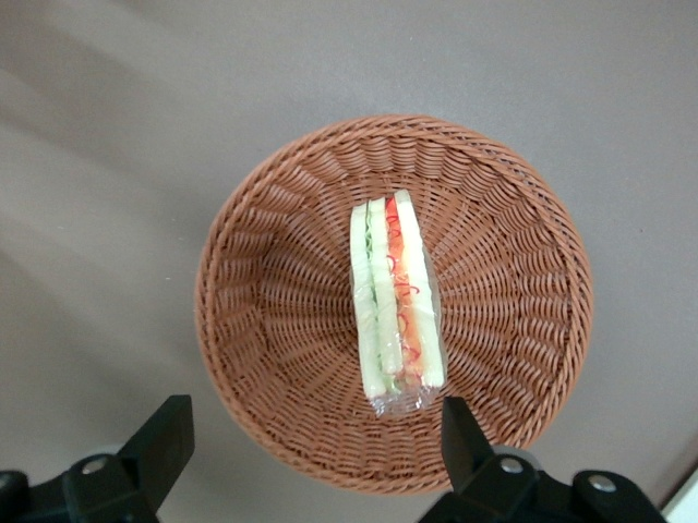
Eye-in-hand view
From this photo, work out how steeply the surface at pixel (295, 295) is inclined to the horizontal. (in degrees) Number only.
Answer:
5
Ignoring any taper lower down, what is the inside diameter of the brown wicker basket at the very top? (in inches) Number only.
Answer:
10.7
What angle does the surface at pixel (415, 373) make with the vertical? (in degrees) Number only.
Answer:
70
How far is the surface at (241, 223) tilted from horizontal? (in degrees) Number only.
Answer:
60
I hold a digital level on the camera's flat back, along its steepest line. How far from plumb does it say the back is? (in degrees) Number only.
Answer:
80
